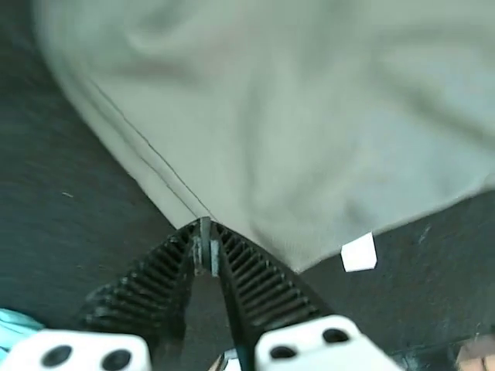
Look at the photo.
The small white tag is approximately 1.9 cm in width.
